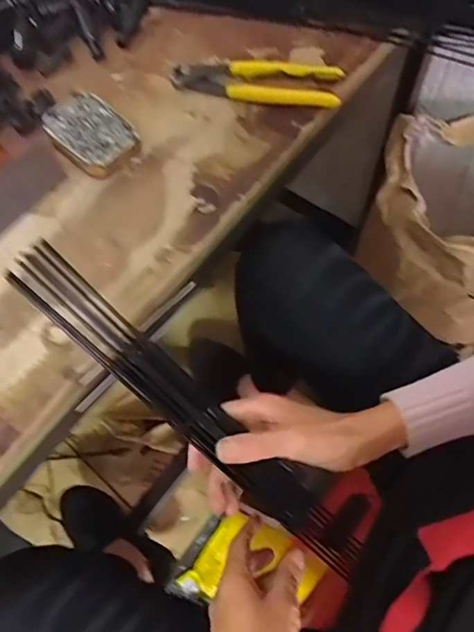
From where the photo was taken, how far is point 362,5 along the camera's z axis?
52.8cm

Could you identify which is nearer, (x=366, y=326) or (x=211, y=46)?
(x=366, y=326)

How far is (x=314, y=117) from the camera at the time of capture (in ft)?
1.547

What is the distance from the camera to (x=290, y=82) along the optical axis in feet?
1.606

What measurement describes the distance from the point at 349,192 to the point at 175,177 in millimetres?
640

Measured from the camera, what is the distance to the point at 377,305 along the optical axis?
45.6 centimetres

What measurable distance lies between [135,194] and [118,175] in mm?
26

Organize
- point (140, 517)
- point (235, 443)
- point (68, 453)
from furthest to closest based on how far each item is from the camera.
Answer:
point (68, 453)
point (140, 517)
point (235, 443)

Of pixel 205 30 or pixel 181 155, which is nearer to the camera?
pixel 181 155

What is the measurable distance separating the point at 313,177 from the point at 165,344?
47.3cm

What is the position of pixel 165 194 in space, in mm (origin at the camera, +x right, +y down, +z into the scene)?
(-65, -110, 451)

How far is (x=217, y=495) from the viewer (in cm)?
38.5

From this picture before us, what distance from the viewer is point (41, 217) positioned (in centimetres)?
44.0

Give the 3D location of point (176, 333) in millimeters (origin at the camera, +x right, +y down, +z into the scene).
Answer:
(-132, 38, 1087)

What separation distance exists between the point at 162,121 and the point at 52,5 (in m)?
0.198

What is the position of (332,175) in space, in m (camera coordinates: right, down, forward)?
(0.193, -0.284, 1.011)

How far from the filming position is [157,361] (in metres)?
0.343

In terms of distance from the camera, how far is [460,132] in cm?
73.0

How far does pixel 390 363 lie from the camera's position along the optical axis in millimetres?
461

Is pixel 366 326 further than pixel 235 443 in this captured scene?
Yes

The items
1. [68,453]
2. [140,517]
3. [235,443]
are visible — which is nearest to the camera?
[235,443]

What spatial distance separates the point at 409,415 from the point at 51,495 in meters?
0.858

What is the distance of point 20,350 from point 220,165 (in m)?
0.237
